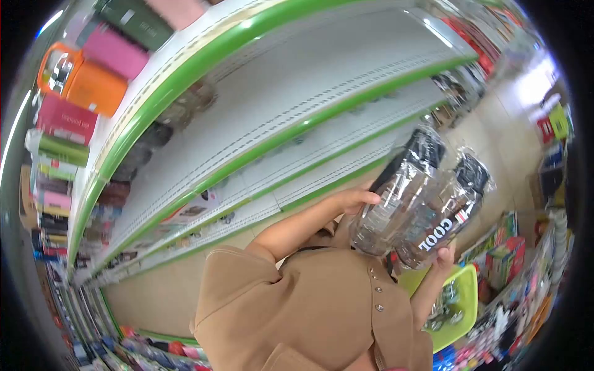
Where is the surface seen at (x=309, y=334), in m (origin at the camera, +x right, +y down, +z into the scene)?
(0.020, 0.146, 0.145)

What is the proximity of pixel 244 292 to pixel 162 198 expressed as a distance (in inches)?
23.40

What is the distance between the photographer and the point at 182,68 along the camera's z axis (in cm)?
17.4

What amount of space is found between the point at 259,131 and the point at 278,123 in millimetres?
56

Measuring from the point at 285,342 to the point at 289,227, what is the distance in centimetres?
25.3

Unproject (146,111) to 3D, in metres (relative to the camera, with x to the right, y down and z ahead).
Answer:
(-0.203, -0.106, 0.198)

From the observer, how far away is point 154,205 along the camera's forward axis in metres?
0.591

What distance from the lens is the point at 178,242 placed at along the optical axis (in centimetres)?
133.0

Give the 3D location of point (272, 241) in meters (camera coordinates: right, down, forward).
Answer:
(-0.034, 0.111, 0.373)

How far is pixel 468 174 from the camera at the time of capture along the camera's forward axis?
193 mm

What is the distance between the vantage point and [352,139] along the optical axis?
0.825m

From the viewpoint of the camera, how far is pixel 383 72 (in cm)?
41.5

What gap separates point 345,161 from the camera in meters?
1.168

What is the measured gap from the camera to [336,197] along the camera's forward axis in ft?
1.147

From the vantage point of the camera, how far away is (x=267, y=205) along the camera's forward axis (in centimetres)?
127.0

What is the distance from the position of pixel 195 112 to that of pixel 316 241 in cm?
56.3
